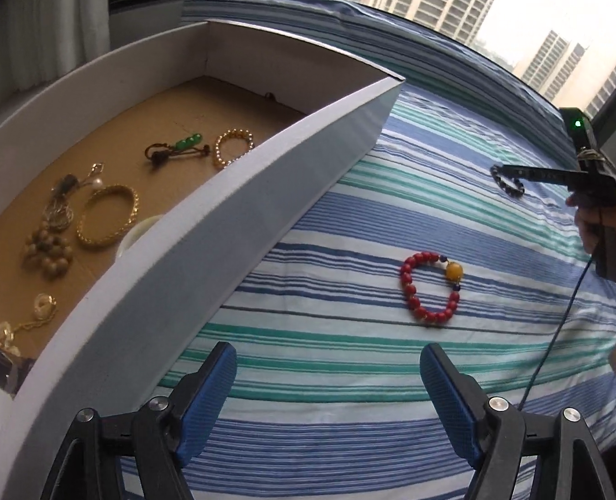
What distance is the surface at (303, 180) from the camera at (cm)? 19.1 cm.
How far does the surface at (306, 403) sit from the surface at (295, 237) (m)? 0.130 m.
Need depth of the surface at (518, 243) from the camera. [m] 0.301 m.
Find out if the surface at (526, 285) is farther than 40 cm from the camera No.
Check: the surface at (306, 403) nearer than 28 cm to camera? Yes.
